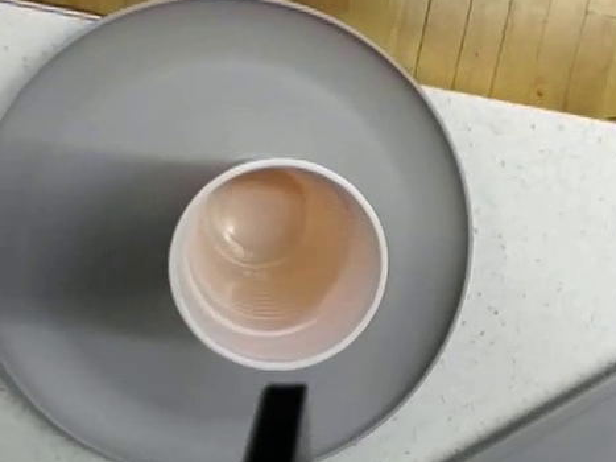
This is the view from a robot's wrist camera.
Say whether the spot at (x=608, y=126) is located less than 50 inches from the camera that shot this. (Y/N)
Y.
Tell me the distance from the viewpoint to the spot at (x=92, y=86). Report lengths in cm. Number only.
50.6
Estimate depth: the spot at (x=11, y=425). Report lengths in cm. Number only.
54.1
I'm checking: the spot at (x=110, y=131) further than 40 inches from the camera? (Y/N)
N.
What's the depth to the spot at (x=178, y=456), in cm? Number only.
54.7
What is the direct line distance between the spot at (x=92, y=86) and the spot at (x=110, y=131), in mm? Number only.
23
